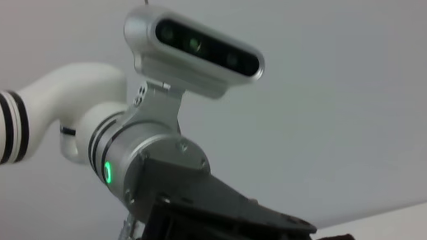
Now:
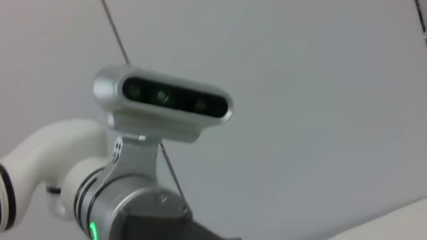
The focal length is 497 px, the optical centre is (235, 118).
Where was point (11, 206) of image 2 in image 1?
[24, 139]
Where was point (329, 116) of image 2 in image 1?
[345, 105]
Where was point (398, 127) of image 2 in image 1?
[413, 126]
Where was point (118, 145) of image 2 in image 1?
[142, 89]
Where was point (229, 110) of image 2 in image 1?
[260, 69]
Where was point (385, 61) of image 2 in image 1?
[411, 58]
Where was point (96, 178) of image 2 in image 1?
[115, 121]
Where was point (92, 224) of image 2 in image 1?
[107, 164]
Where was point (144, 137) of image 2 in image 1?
[169, 86]
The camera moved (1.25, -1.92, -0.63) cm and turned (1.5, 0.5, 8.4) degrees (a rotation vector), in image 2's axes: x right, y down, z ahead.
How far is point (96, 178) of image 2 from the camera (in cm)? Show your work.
In image 1: (115, 121)
Lens distortion: small
With the camera's turn undone = (115, 121) rotated by (-1.5, -0.5, -8.4) degrees = (113, 152)
Shift in y = 152 - 178 = -26 px
Pixels from centre = 152 - 118 = 34 px
Depth = (focal length · move down - pixels from centre · move ahead) / shift = (497 · (-1.92) - 34 · (-0.63)) / (-26) = (-954.24 - (-21.42)) / (-26) = -932.82 / (-26) = 35.9 cm
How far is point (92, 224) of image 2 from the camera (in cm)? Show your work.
In image 1: (107, 164)
Lens distortion: small
With the camera's turn undone = (107, 164) rotated by (-1.5, -0.5, -8.4) degrees = (111, 196)
Shift in y = 196 - 224 = -28 px
Pixels from centre = 196 - 118 = 78 px
Depth = (focal length · move down - pixels from centre · move ahead) / shift = (497 · (-1.92) - 78 · (-0.63)) / (-28) = (-954.24 - (-49.14)) / (-28) = -905.1 / (-28) = 32.3 cm
